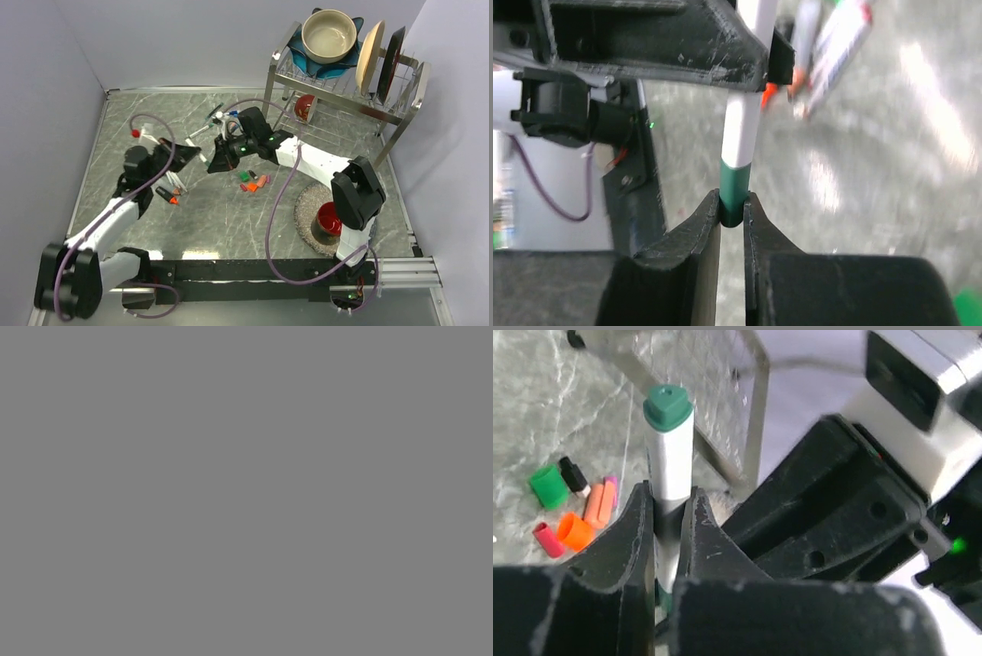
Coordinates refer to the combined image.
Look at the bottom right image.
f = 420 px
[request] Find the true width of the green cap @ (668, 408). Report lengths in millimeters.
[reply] Best guess: 12 mm.
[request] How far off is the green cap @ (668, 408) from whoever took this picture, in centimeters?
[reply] Somewhere near 10.0 cm.
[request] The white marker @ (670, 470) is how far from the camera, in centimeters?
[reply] It's about 11.4 cm away.
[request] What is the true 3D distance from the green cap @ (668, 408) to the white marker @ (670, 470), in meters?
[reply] Roughly 0.021 m.
